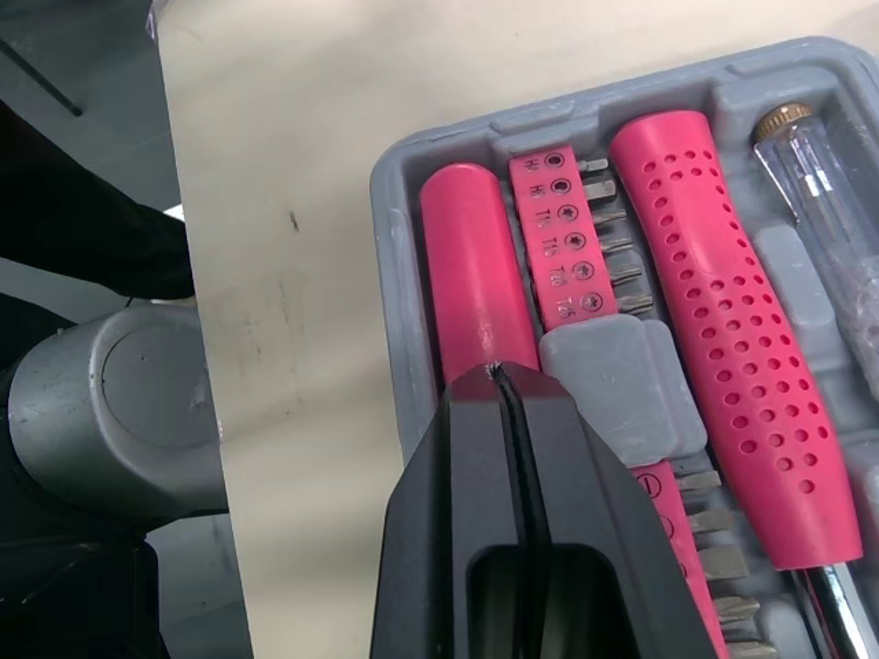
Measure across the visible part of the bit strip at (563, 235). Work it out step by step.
True size ≈ 1.6 cm
Endpoints: (526, 245), (594, 227)
Apparent size = √((594 − 526)² + (245 − 227)²) = 70 px
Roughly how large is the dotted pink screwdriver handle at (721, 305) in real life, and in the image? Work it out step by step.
True size ≈ 10.0 cm
Endpoints: (648, 117), (823, 566)
Apparent size = √((823 − 648)² + (566 − 117)²) = 482 px
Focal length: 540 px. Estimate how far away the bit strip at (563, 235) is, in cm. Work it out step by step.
Depth = focal length × true size ÷ apparent size = 540 × 1.6 ÷ 70 = 12.3 cm
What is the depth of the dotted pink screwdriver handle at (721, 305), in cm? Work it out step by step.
Depth = focal length × true size ÷ apparent size = 540 × 10.0 ÷ 482 = 11.2 cm
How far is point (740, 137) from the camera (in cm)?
13.0
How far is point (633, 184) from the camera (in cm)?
12.7
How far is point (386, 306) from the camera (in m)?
0.12
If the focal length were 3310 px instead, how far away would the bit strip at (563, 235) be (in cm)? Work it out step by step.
Depth = focal length × true size ÷ apparent size = 3310 × 1.6 ÷ 70 = 75.7 cm
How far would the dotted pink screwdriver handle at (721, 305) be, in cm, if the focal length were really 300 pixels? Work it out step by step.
Depth = focal length × true size ÷ apparent size = 300 × 10.0 ÷ 482 = 6.2 cm
